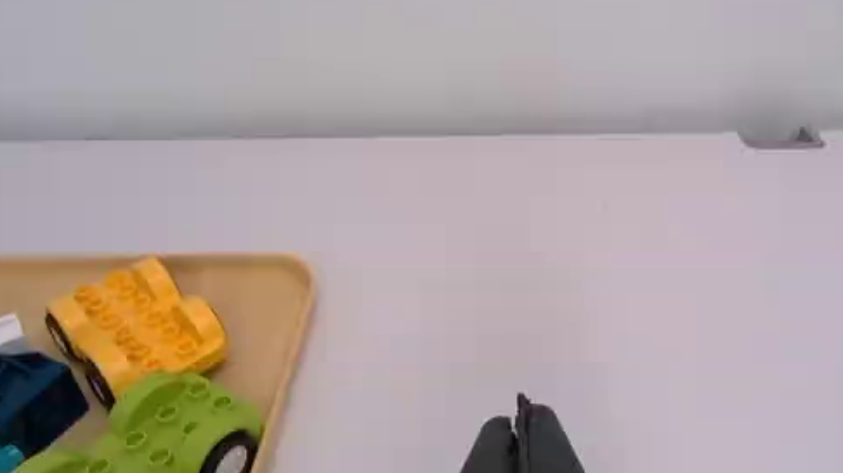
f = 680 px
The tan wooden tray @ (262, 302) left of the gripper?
yep
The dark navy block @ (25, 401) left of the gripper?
yep
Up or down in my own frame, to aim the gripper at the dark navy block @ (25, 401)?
For pointing at the dark navy block @ (25, 401), the required vertical shift in gripper coordinates is down.
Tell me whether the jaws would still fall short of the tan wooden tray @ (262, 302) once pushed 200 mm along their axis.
yep
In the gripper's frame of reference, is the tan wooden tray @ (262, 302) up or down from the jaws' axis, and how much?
The up/down move of the end effector in its own frame that lines it up with the tan wooden tray @ (262, 302) is 149 mm down.
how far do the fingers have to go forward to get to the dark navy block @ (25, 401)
The forward offset of the dark navy block @ (25, 401) from the gripper's fingertips along the gripper's pointing direction is 151 mm.
